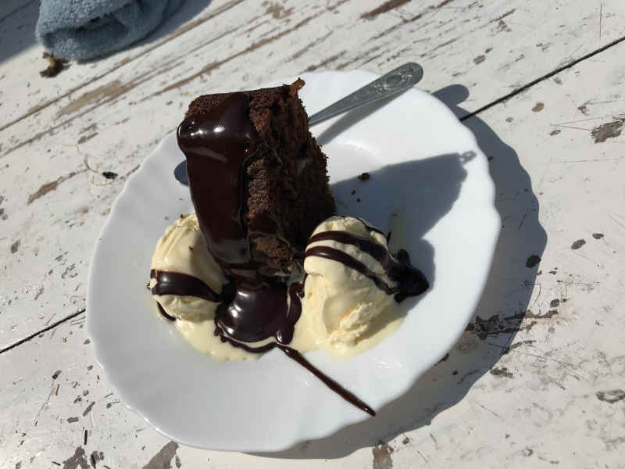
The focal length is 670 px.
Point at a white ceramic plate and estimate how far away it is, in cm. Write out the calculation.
Pixel: (274, 384)
Endpoints: (118, 393), (487, 165)
Size in the image = √((487 - 118)² + (393 - 165)²) = 434 px
Actual size ≈ 19.8 cm
Distance = focal length · actual size / size in the image = 670 · 19.8 / 434 = 30.6 cm
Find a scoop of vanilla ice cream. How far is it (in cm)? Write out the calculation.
Pixel: (344, 284)
Endpoints: (344, 216), (348, 345)
Size in the image = √((348 - 344)² + (345 - 216)²) = 129 px
Actual size ≈ 5.5 cm
Distance = focal length · actual size / size in the image = 670 · 5.5 / 129 = 28.6 cm
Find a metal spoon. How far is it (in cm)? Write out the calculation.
Pixel: (351, 102)
Endpoints: (176, 177), (422, 69)
Size in the image = √((422 - 176)² + (177 - 69)²) = 269 px
Actual size ≈ 14.5 cm
Distance = focal length · actual size / size in the image = 670 · 14.5 / 269 = 36.1 cm
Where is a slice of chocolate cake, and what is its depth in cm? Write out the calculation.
Pixel: (255, 178)
Endpoints: (241, 92), (272, 275)
Size in the image = √((272 - 241)² + (275 - 92)²) = 186 px
Actual size ≈ 8.3 cm
Distance = focal length · actual size / size in the image = 670 · 8.3 / 186 = 29.9 cm
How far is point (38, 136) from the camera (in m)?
0.485
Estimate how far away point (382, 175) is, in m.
0.346
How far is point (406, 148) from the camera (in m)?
0.344
